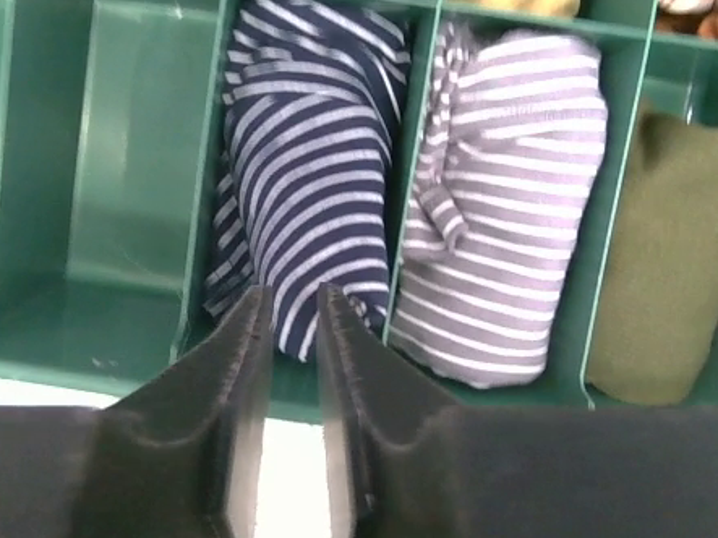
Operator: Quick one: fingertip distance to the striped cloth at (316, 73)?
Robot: 7.3 centimeters.
